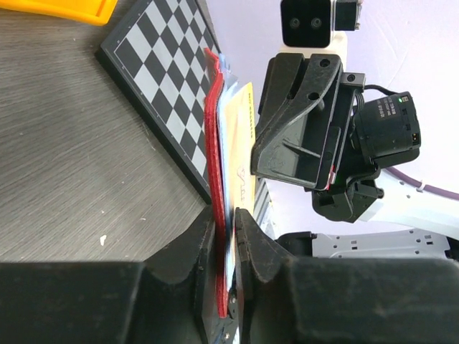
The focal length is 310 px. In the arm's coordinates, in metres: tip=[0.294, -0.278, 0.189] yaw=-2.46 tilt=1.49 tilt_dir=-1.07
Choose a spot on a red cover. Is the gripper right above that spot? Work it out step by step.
Red cover: at (211, 140)
Where the gripper would land: (0, 250)
Error right in the image ≈ -0.041 m (measured parallel to the ground, though from here the point appears right of the landing spot)
Error up in the image ≈ 0.011 m
Image right, in the arm's axes = (cos(yaw), sin(yaw)) = (cos(-2.46), sin(-2.46)) = (-0.777, -0.630)
Image up, in the arm's axes = (-sin(yaw), cos(yaw)) = (0.630, -0.777)
Move = error right × image right + error up × image up = -0.041 × (-0.777, -0.630) + 0.011 × (0.630, -0.777) = (0.039, 0.017) m
New position = tip + move = (0.294, -0.278) + (0.039, 0.017) = (0.333, -0.261) m
Distance to move = √(0.039² + 0.017²) = 0.043 m
Lined up (within 0.02 m)? 0.043 ≥ 0.02, so no
